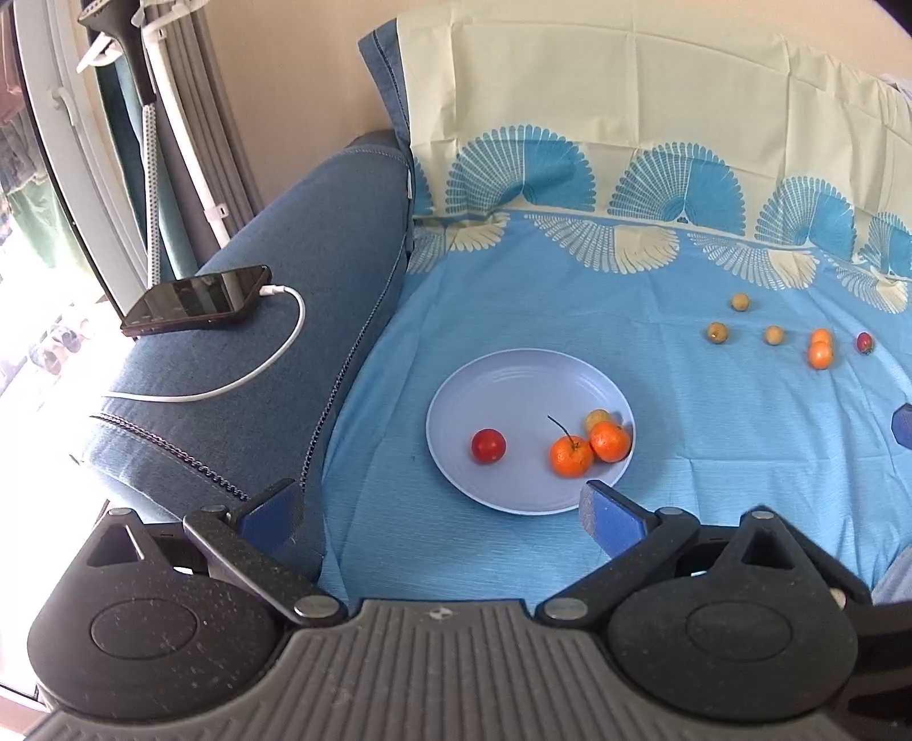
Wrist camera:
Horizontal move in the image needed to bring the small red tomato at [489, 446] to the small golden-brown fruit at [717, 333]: right.
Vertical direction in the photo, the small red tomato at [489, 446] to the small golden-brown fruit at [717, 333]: up.
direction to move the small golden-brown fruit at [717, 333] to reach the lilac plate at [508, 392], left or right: left
